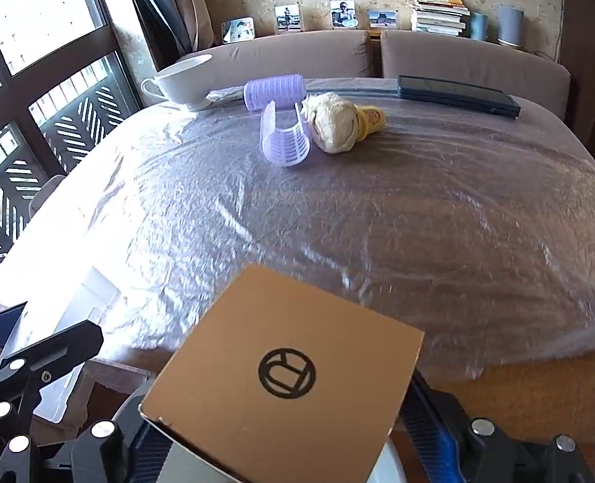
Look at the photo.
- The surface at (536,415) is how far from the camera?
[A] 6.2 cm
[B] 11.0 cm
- [B] 11.0 cm
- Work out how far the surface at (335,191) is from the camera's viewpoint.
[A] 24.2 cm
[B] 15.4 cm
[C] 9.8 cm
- [A] 24.2 cm
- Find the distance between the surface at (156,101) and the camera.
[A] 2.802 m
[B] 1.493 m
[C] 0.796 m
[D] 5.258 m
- [B] 1.493 m
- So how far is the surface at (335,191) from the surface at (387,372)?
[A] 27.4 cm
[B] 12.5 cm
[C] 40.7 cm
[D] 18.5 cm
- [D] 18.5 cm
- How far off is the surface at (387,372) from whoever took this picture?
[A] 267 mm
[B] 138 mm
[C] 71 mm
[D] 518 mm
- [C] 71 mm
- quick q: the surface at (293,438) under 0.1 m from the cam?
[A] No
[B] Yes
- [B] Yes
